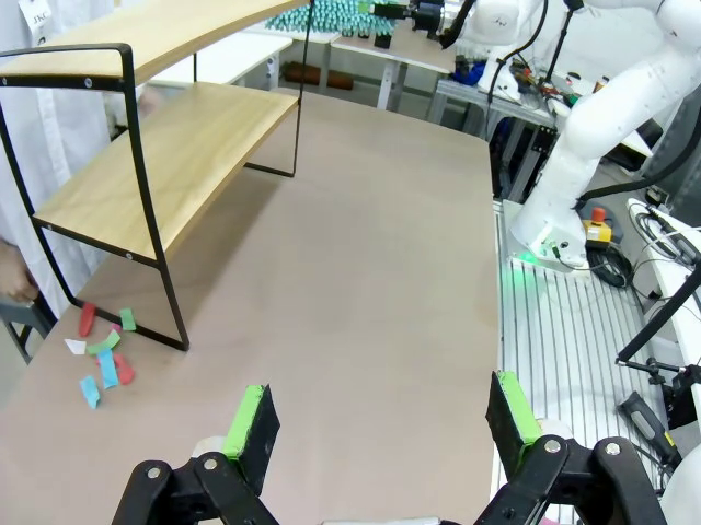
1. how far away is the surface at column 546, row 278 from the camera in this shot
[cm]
87.4
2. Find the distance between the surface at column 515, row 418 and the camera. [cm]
10.5
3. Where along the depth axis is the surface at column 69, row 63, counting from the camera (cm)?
21.4
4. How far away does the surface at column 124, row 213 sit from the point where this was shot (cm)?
37.3
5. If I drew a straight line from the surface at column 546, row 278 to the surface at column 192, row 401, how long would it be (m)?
0.801
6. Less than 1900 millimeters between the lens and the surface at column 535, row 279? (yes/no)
Yes
